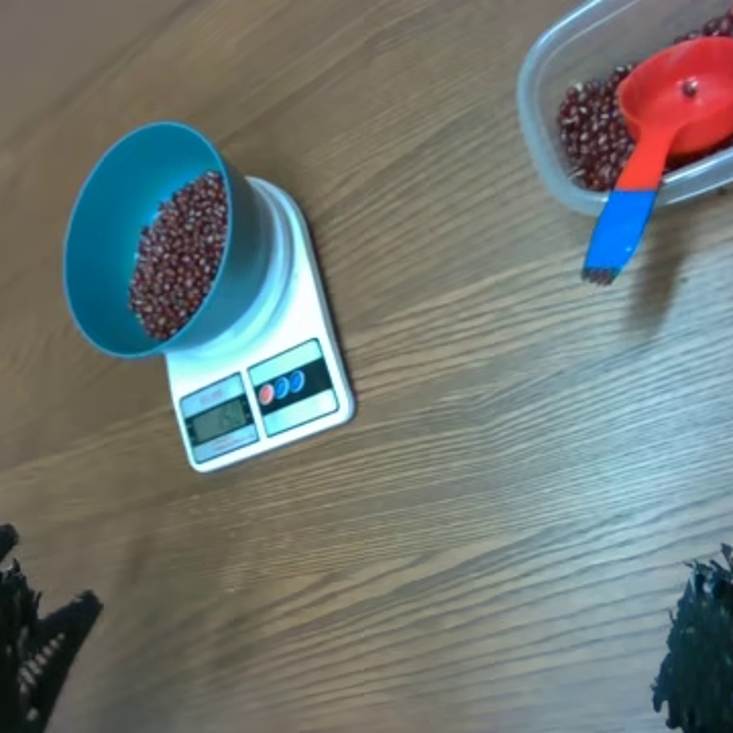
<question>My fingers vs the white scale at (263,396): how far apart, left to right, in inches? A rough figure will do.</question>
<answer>Something like 3 in to the left.</answer>
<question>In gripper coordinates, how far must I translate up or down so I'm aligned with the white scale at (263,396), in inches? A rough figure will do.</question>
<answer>You'd move 6 in down.</answer>
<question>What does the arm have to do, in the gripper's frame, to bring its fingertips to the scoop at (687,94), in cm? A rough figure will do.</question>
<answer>Move the gripper 17 cm to the right, 6 cm up and 31 cm forward.</answer>
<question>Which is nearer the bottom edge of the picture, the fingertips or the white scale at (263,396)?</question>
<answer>The fingertips are nearer the bottom of the picture than the white scale at (263,396).</answer>
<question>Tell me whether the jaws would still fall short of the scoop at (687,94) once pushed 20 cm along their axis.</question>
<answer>yes</answer>
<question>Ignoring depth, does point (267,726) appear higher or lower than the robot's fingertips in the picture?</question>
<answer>Point (267,726) is lower in the picture.</answer>
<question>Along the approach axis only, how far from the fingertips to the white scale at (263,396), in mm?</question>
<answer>367 mm.</answer>
